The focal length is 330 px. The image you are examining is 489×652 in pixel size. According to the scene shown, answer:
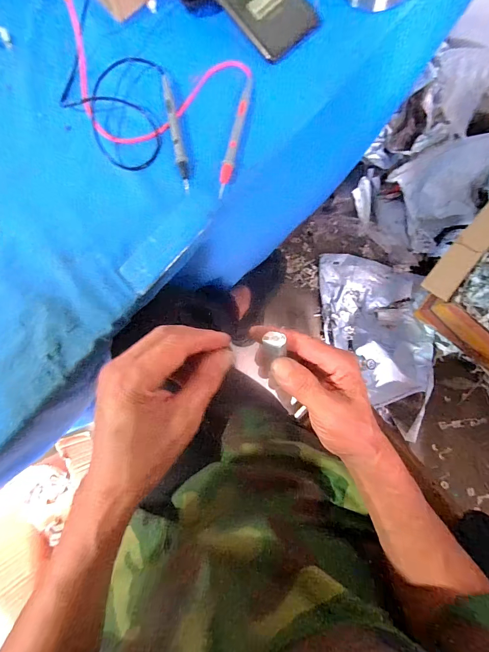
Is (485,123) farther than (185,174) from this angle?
Yes

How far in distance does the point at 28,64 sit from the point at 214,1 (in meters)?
0.244

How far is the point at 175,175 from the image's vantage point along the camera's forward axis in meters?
0.379

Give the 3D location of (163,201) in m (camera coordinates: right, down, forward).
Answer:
(-0.092, -0.142, 0.380)

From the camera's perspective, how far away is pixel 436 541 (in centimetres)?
27.8

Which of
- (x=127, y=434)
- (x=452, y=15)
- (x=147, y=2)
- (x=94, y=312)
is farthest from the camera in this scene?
(x=452, y=15)

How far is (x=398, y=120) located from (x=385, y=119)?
0.134 meters

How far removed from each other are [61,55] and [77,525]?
1.719 ft

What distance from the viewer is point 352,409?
0.275 meters

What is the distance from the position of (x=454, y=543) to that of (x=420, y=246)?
0.778 m

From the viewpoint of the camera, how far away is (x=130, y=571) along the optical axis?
0.348 m

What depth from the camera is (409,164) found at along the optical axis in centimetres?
81.5

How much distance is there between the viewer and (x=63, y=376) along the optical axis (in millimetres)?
370

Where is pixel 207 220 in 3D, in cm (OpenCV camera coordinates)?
(-4.2, -11.9, 37.5)

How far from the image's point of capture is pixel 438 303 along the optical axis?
0.756 m

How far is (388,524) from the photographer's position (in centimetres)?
29.2

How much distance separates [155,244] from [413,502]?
353 mm

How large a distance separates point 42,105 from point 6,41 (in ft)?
0.381

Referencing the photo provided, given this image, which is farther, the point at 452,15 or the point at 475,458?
the point at 475,458

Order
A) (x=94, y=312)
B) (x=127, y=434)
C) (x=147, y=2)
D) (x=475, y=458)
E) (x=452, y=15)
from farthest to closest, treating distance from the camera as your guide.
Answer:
(x=475, y=458)
(x=452, y=15)
(x=147, y=2)
(x=94, y=312)
(x=127, y=434)

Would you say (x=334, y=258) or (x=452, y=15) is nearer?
(x=452, y=15)

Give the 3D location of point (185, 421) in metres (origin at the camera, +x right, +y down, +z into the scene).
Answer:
(-0.043, 0.069, 0.241)

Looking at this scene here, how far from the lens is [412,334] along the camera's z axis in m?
0.915
